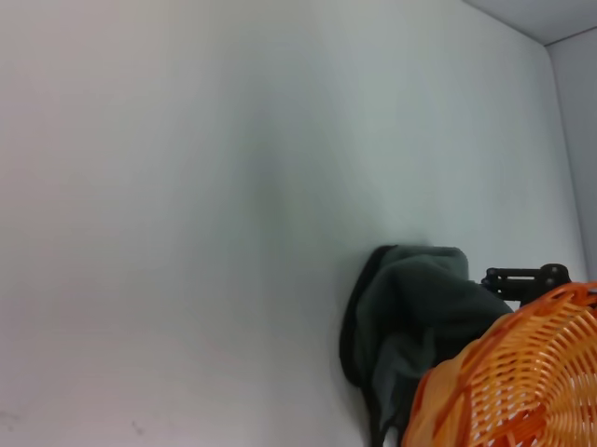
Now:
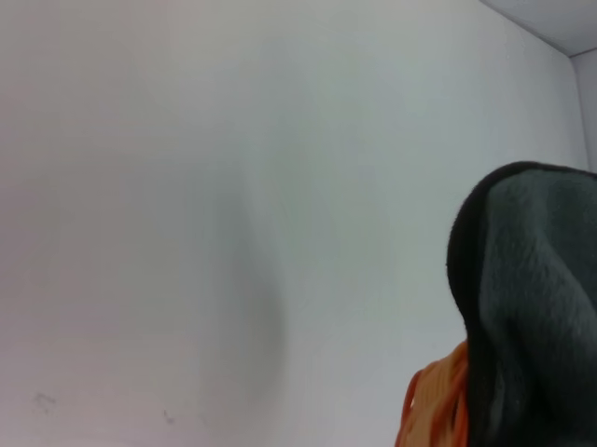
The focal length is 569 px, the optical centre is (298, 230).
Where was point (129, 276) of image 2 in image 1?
[92, 288]
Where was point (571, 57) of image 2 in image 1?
[547, 45]
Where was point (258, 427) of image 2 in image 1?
[232, 433]
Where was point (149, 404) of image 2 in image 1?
[118, 416]
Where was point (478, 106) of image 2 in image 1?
[452, 100]
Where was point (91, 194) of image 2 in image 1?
[50, 208]
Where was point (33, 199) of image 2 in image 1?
out of view
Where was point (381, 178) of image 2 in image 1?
[353, 177]
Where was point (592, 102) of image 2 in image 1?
[570, 91]
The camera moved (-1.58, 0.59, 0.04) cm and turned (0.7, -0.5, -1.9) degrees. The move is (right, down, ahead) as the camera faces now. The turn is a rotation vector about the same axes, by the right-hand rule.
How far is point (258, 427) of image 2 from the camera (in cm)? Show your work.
Same point in image 1: (232, 433)
Lens distortion: small
Corrected for the turn = (232, 433) rotated by (-0.7, 0.5, 1.9) degrees = (230, 438)
Parallax in x = 230 - 258 = -28 px
Pixels from centre = 230 - 298 = -68 px
Depth = (focal length × move right - pixels from centre × move ahead) / parallax = (569 × (-1.58) - (-68) × 0.04) / (-28) = (-899.02 - (-2.72)) / (-28) = -896.3 / (-28) = 32.0 cm
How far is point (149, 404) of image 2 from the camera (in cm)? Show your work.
Same point in image 1: (118, 416)
Lens distortion: small
Corrected for the turn = (118, 416) rotated by (-0.7, 0.5, 1.9) degrees = (117, 417)
Parallax in x = 117 - 149 = -32 px
Pixels from centre = 117 - 298 = -181 px
Depth = (focal length × move right - pixels from centre × move ahead) / parallax = (569 × (-1.58) - (-181) × 0.04) / (-32) = (-899.02 - (-7.24)) / (-32) = -891.78 / (-32) = 27.9 cm
